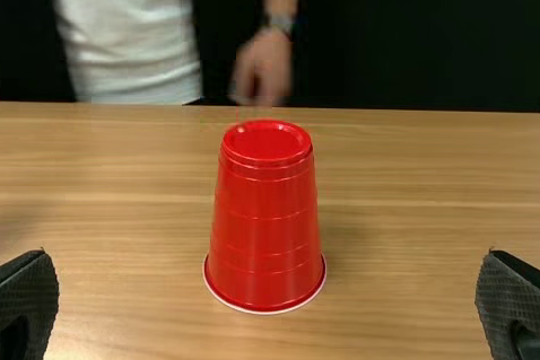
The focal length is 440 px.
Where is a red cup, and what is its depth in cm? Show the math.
Location: (263, 263)
Endpoints: (264, 121), (264, 313)
Size in pixels = 313 - 121 = 192 px
True size ~ 13.5 cm
Depth = focal length * true size / size in pixels = 440 * 13.5 / 192 = 30.9 cm
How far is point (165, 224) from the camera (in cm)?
39.5
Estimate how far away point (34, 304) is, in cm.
8.6
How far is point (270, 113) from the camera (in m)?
0.620
